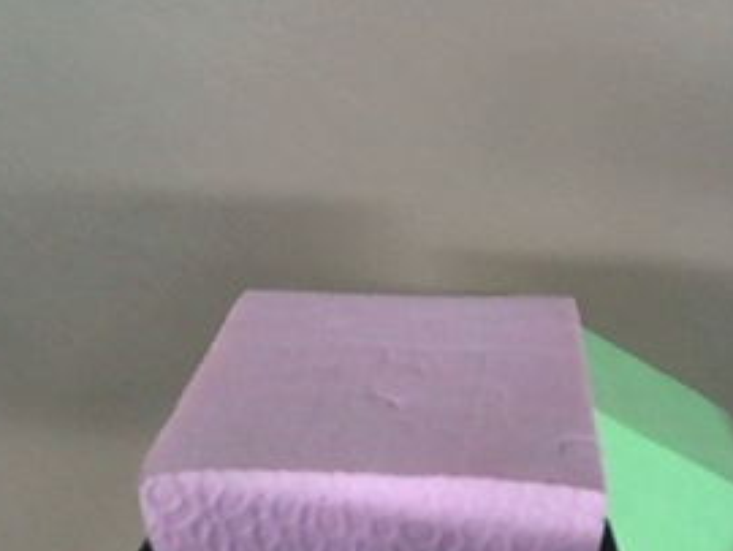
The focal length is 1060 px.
Input: Which sits closer to the camera, the pink block at pixel (378, 451) or the point at (256, 12), in this frame?
a: the pink block at pixel (378, 451) b: the point at (256, 12)
Output: a
Input: Along the viewing direction, how far away is the point at (568, 210)?
a: 88 cm b: 160 cm c: 27 cm d: 49 cm
Output: c
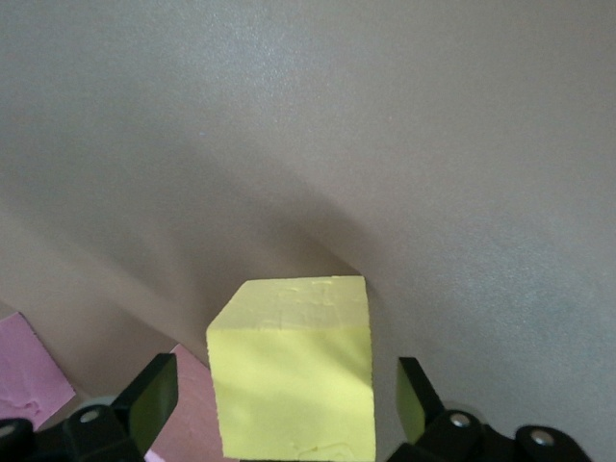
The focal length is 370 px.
Input: Which sits closer to the camera, the point at (568, 48) or the yellow block at pixel (294, 366), in this frame?
a: the yellow block at pixel (294, 366) b: the point at (568, 48)
Output: a
Input: Along the viewing direction, how far away is the point at (524, 219)?
a: 9 cm b: 6 cm c: 18 cm d: 13 cm
Output: c
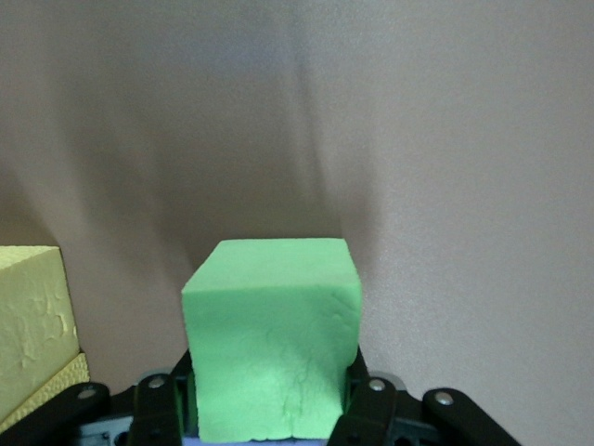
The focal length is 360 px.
Input: Which sits closer to the camera, the point at (536, 431) or the green block at pixel (271, 338), in this frame?
a: the green block at pixel (271, 338) b: the point at (536, 431)
Output: a
Input: Along the viewing direction, how far away is the point at (160, 269)?
a: 8 cm b: 12 cm c: 18 cm d: 28 cm
Output: c
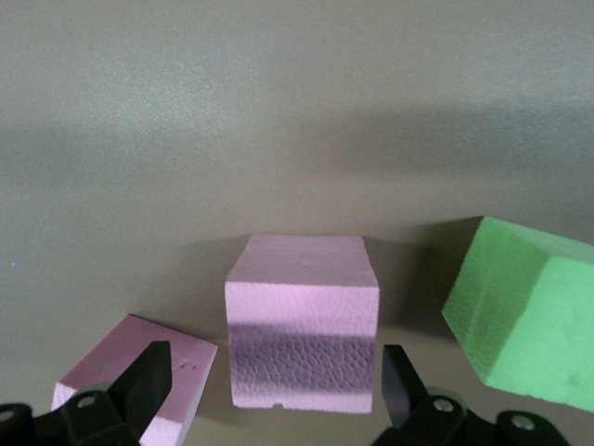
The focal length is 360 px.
Input: Which sits closer to the camera, the straddled block at pixel (301, 321) or the point at (71, 89), in this frame?
a: the straddled block at pixel (301, 321) b: the point at (71, 89)
Output: a
Input: Along the viewing direction, how far away is the point at (289, 160)?
a: 19 cm b: 9 cm c: 39 cm
Output: a
